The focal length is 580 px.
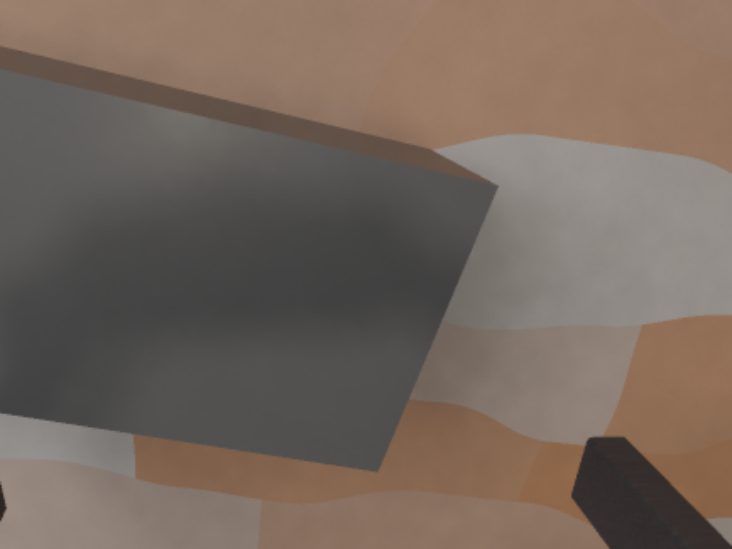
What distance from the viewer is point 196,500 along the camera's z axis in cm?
13.3

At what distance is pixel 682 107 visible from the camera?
12.4 centimetres

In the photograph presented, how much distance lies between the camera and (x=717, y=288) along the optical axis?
14.3 cm

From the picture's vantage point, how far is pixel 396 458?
0.464ft

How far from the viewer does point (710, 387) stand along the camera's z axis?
15.4cm

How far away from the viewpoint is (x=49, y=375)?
8.2cm

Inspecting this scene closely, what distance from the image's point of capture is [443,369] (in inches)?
5.29

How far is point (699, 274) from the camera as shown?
5.51 inches

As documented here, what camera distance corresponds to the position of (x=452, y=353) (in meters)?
0.13
